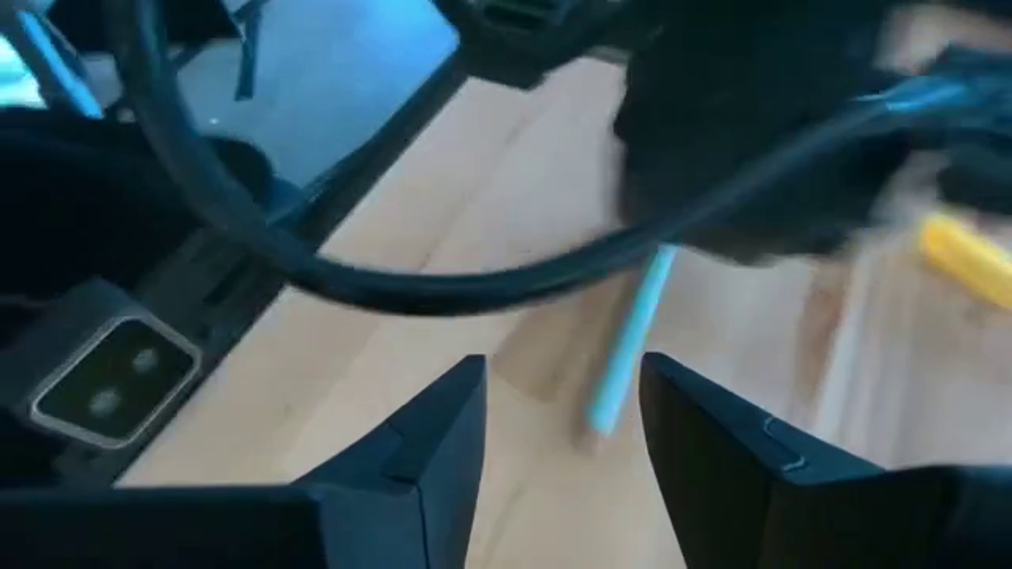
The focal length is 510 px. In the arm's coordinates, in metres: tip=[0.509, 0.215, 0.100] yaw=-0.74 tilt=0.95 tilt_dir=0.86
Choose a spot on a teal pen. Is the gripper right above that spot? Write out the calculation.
Teal pen: at (628, 348)
Going straight down, the gripper lands at: (556, 481)
Offset right in the picture ≈ 0.032 m
Offset up in the picture ≈ 0.052 m
Picture right, in the arm's axes = (cos(yaw), sin(yaw)) = (cos(-0.74), sin(-0.74)) = (0.738, -0.674)
Picture up, in the arm's axes = (-sin(yaw), cos(yaw)) = (0.674, 0.738)
Move = offset right × picture right + offset up × picture up = 0.032 × (0.738, -0.674) + 0.052 × (0.674, 0.738) = (0.059, 0.017) m
Target = tip + move = (0.509, 0.215) + (0.059, 0.017) = (0.568, 0.232) m
Length of the move = √(0.059² + 0.017²) = 0.061 m
Lined up (within 0.02 m)? 0.061 ≥ 0.02, so no
